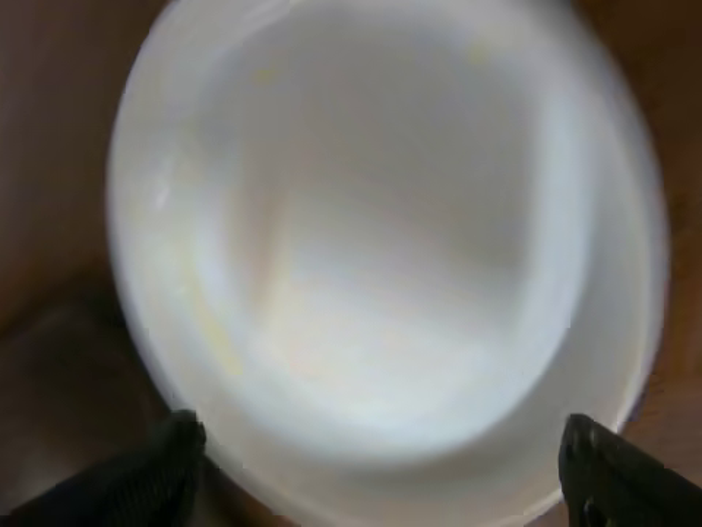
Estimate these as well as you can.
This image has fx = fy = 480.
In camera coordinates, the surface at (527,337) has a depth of 14.6 centimeters.
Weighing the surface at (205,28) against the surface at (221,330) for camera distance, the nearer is the surface at (205,28).
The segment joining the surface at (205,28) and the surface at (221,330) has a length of 11.6 centimeters.
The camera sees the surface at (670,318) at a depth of 12.7 centimeters.
